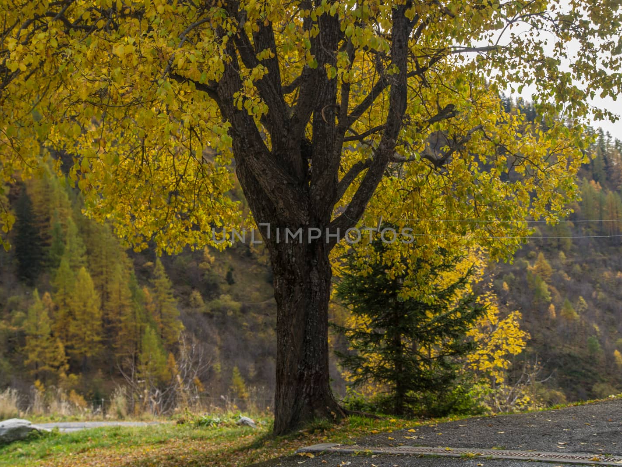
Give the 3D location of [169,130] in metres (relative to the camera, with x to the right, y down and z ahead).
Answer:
(-0.95, -0.69, 3.59)

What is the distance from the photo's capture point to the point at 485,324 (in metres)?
20.8

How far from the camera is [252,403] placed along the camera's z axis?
555 inches

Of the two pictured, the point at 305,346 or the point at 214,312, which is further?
the point at 214,312

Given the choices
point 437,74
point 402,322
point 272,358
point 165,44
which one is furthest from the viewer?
point 272,358

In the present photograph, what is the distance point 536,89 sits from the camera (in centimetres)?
724

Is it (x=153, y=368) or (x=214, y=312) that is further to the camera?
(x=214, y=312)

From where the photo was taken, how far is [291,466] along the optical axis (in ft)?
14.9

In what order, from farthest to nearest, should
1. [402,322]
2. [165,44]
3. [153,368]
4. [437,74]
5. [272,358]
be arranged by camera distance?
1. [272,358]
2. [153,368]
3. [402,322]
4. [437,74]
5. [165,44]

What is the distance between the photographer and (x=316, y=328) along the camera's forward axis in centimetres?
640

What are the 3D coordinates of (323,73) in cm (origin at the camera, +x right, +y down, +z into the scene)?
(14, -193, 645)

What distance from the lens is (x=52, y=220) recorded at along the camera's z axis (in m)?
72.8

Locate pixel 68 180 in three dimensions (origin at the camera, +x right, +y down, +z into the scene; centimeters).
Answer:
(-178, -39, 393)

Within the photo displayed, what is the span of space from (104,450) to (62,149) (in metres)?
5.68

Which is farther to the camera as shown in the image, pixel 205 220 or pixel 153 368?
pixel 153 368

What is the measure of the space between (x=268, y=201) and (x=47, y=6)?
302 cm

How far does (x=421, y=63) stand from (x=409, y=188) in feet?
6.22

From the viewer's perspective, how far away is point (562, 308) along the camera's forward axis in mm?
72973

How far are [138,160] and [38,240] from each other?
70445mm

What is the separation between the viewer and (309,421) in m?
6.21

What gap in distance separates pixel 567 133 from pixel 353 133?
3307 millimetres

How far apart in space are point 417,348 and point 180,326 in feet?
179

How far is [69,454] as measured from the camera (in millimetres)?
8198
